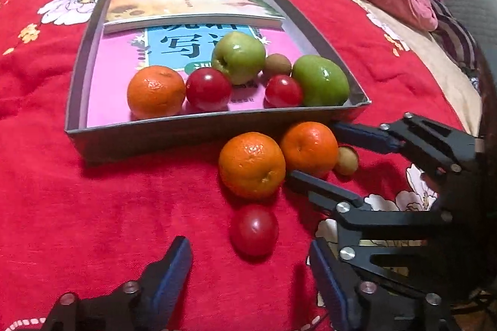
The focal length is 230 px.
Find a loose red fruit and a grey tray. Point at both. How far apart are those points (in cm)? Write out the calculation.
Loose red fruit: pixel (253, 230), depth ≈ 12.9 cm
Grey tray: pixel (196, 133), depth ≈ 13.5 cm
Offset in the image plane ≈ 6.6 cm
Depth offset = 13.5 - 12.9 = 0.6 cm
Total distance = √(offset in the image plane² + depth offset²) = √(6.6² + 0.6²) = 6.6 cm
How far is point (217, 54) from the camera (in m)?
0.150
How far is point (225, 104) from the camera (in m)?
0.150
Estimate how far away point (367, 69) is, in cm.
26.2
